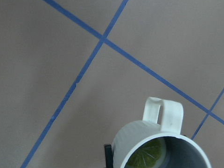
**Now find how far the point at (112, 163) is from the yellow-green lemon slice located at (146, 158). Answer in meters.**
0.053

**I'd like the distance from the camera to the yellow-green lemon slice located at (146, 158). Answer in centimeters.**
26.8

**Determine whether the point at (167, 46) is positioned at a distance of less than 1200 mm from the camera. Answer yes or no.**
Yes.

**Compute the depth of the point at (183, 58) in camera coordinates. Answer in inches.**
20.6

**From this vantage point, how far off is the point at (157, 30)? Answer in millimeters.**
470

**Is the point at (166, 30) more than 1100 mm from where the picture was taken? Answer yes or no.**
No.

